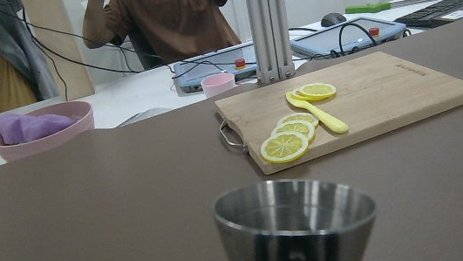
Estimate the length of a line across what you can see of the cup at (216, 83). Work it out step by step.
Real size ≈ 7.4 cm
Endpoints: (202, 88), (234, 78)
Apparent size = √((234 − 202)² + (88 − 78)²) = 34 px
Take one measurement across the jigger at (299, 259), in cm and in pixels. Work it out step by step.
Real size ≈ 4.0 cm
Endpoints: (228, 259), (361, 259)
Apparent size = 361 − 228 = 133 px
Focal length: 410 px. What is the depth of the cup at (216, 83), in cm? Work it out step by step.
Depth = focal length × real size / apparent size = 410 × 7.4 / 34 = 89.2 cm
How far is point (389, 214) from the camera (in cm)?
39.2
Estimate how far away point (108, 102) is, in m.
1.135
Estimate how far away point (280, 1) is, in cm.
68.1
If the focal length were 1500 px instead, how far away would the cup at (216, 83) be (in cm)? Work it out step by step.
Depth = focal length × real size / apparent size = 1500 × 7.4 / 34 = 326.5 cm
